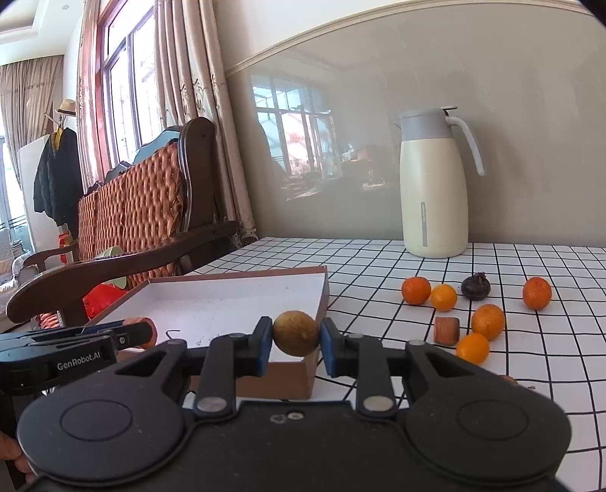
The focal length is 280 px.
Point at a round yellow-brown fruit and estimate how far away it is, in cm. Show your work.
Location: (296, 333)
Edge pixels: (295, 310), (295, 356)
Size in the image = 356 - 310 = 46 px
Physical size ≈ 2.2 cm
Distance from the camera = focal length × physical size / size in the image = 280 × 2.2 / 46 = 13.4 cm
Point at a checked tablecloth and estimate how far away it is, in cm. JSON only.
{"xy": [379, 273], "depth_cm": 47.2}
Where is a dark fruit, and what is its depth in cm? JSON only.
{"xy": [476, 288], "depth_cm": 31.7}
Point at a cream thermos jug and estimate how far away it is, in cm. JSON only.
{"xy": [434, 186], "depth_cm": 44.1}
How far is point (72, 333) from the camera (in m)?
0.176
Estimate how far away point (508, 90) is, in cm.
38.2
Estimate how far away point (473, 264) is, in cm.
42.6
